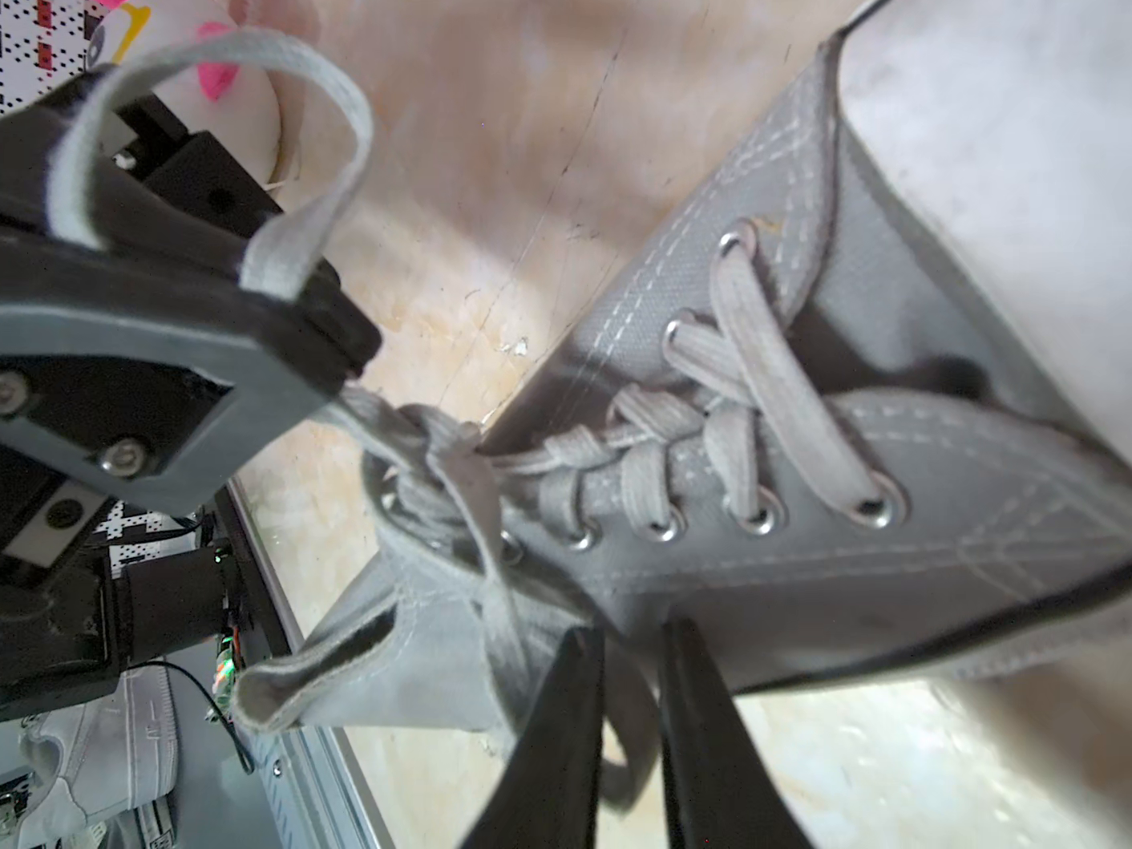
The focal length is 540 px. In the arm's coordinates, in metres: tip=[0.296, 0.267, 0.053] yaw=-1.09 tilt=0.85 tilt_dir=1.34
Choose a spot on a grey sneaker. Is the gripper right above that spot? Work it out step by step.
Grey sneaker: at (933, 520)
Where the gripper would land: (628, 665)
Gap right in the picture: about 0.047 m
Gap up in the picture: about 0.030 m
Picture right, in the arm's axes = (cos(yaw), sin(yaw)) = (cos(-1.09), sin(-1.09)) = (0.462, -0.887)
Picture up, in the arm's axes = (-sin(yaw), cos(yaw)) = (0.887, 0.462)
Move = gap right * picture right + gap up * picture up = 0.047 * (0.462, -0.887) + 0.030 * (0.887, 0.462) = (0.048, -0.028) m
Goal = tip + move = (0.296, 0.267) + (0.048, -0.028) = (0.344, 0.239) m
Length of the move = sqrt(0.048^2 + (-0.028)^2) = 0.056 m
Lined up (within 0.02 m)? 0.056 >= 0.02, so no
